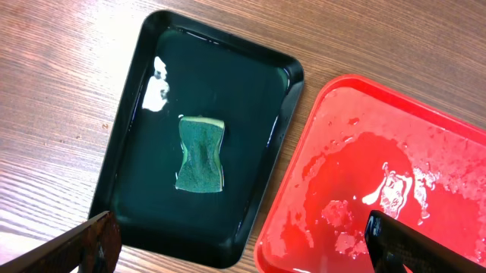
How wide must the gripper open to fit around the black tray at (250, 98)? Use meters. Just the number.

0.196

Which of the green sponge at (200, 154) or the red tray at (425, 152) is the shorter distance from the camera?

green sponge

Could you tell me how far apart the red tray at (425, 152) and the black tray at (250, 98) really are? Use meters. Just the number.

0.262

